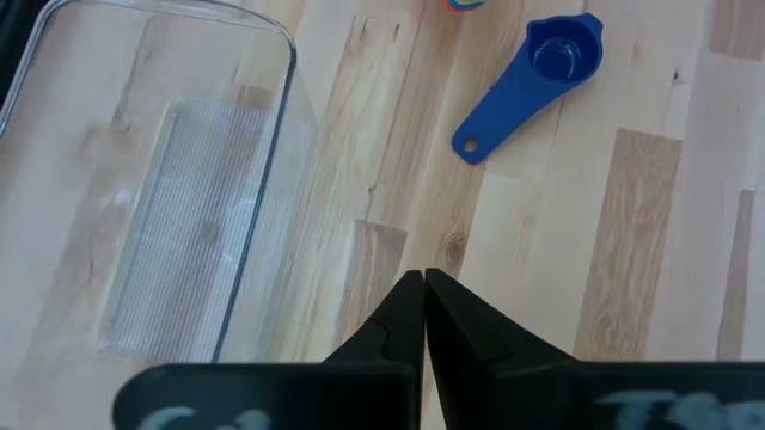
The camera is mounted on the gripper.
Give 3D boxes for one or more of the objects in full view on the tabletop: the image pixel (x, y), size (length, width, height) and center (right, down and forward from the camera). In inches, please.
- colorful plastic object: [557, 55], [5.2, 2.1, 0.9], [4.0, -3.7, 11.1] in

